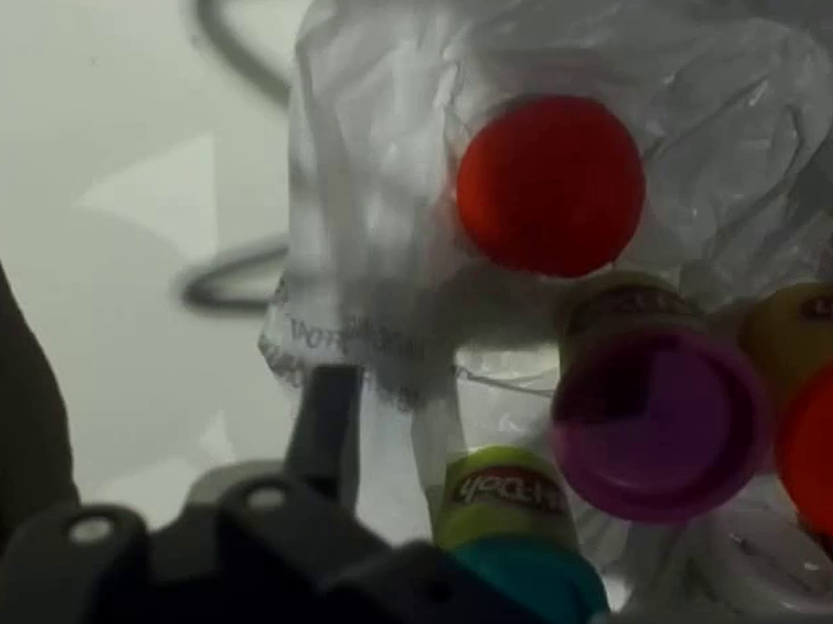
The red ball would end up on which side, right or left, if the picture were turned through 180°?
Left
Turned upside down by a half turn, would the image show the red ball in its right half?
No
Scanning this image left to right, as in English, would you reach the orange-lidded cup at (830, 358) after or before the centre?
After
If a gradient fades the image to black at its bottom edge, which of the red ball or the orange-lidded cup would be dimmed more?
The orange-lidded cup
If the robot turned its wrist camera as little as possible so that the orange-lidded cup ended up dead centre, would it turn left or right?
Right
